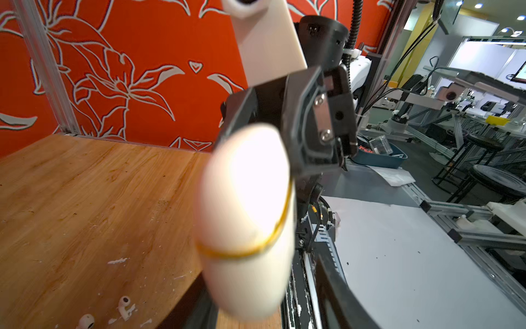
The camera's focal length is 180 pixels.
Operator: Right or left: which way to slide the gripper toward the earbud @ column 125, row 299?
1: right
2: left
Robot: 2
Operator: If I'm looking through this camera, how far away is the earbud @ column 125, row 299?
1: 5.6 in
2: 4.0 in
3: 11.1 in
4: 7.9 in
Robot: 3
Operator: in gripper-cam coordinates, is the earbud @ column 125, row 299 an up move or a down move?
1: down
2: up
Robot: 1
